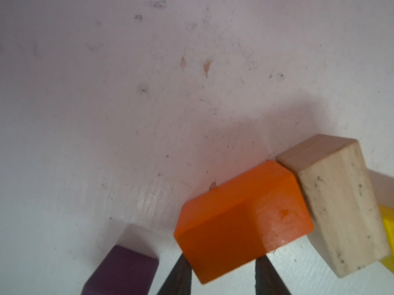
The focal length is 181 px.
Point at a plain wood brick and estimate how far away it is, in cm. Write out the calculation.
Position in the image: (340, 207)
Endpoints: (311, 214), (372, 188)
Span in the image = √((372 - 311)² + (214 - 188)²) = 66 px
Real span ≈ 2.9 cm
Distance from the camera = focal length · real span / span in the image = 181 · 2.9 / 66 = 8.0 cm
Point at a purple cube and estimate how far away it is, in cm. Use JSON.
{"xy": [121, 277], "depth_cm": 9.5}
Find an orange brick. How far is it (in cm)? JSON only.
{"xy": [241, 218], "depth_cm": 8.1}
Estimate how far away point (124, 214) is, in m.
0.108
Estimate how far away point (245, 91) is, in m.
0.097
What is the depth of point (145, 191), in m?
0.106
